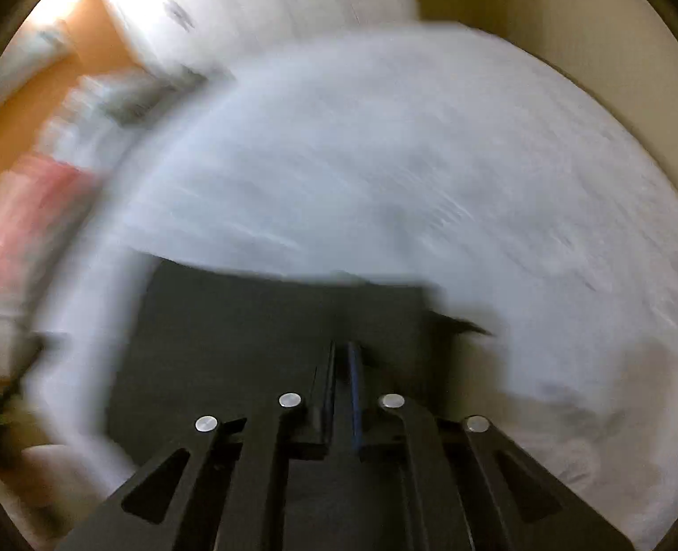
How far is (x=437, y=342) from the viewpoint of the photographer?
0.155 m

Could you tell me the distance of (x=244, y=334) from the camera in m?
0.166

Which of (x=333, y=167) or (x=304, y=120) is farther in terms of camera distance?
(x=304, y=120)

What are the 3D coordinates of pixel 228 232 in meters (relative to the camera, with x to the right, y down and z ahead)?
(-0.110, -0.043, 0.256)

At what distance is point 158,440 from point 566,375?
27.6 centimetres

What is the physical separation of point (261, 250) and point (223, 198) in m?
0.116

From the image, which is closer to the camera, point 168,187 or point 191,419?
point 191,419

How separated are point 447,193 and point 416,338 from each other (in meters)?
0.134

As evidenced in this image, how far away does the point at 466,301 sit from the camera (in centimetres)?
16.2

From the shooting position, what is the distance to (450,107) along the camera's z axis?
287 millimetres

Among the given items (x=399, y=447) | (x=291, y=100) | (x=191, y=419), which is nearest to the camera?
(x=399, y=447)

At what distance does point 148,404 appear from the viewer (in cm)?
15.2

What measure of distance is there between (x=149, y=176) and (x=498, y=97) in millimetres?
641

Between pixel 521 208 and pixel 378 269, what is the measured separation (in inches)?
5.26

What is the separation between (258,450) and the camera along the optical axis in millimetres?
60

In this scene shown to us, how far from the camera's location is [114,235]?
1.150ft

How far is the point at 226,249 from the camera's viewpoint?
243 mm

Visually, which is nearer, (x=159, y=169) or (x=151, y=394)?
(x=151, y=394)

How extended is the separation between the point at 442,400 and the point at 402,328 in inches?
1.92

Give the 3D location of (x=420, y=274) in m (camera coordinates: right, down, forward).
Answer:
(0.055, -0.001, 0.181)

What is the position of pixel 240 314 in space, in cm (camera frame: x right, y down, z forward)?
(-6.6, 2.6, 17.6)

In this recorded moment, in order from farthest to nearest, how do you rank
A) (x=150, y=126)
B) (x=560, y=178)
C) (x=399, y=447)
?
(x=150, y=126) > (x=560, y=178) > (x=399, y=447)

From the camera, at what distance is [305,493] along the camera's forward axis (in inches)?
4.38
